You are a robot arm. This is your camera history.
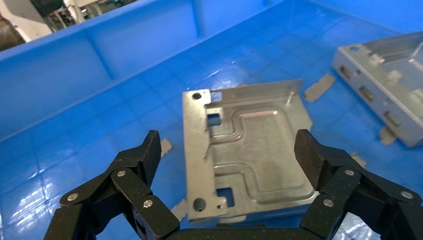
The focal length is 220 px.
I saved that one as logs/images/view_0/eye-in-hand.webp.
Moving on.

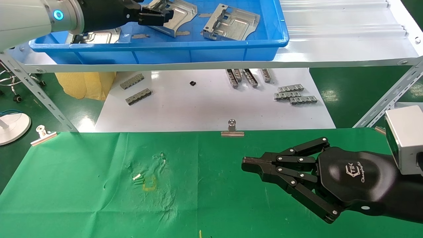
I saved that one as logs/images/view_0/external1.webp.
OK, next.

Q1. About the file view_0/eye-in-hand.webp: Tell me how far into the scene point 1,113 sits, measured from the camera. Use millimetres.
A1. Roughly 326 millimetres.

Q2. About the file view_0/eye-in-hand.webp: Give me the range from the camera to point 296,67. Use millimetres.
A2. Roughly 390 millimetres.

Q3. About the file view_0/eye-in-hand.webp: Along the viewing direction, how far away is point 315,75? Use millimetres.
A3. Roughly 375 millimetres.

